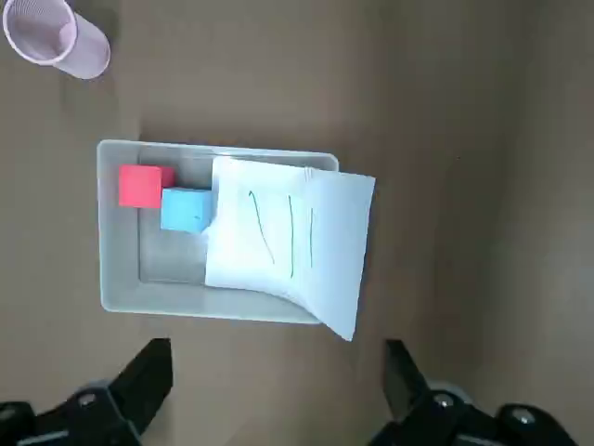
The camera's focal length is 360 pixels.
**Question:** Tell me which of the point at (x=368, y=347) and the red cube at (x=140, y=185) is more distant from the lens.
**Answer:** That's the point at (x=368, y=347).

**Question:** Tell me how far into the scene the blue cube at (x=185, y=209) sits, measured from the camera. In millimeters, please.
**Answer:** The camera is 528 mm from the blue cube at (x=185, y=209).

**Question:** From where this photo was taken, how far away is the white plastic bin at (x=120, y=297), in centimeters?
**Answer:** Approximately 53.6 cm.

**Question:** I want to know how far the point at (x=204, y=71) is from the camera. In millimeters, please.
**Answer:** It's roughly 553 mm from the lens.

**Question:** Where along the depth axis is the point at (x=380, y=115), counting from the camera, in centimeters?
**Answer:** Close to 56.6 cm.

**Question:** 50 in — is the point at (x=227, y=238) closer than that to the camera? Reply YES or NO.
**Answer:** YES

